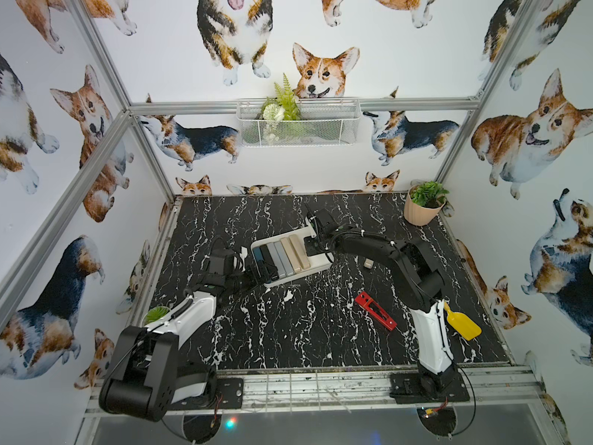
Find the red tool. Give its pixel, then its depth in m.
(363, 299), 0.907 m
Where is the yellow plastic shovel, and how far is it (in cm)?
(461, 322), 87.2 cm
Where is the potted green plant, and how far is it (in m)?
(424, 201), 1.032 m
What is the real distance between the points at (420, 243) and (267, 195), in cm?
80.3
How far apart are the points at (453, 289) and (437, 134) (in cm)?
58.1
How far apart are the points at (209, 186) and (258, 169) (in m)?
0.236
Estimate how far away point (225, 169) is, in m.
1.196
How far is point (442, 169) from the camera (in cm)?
117.0
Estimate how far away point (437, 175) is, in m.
1.204
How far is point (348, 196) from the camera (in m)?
1.244
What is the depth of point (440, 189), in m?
1.051
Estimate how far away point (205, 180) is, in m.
1.208
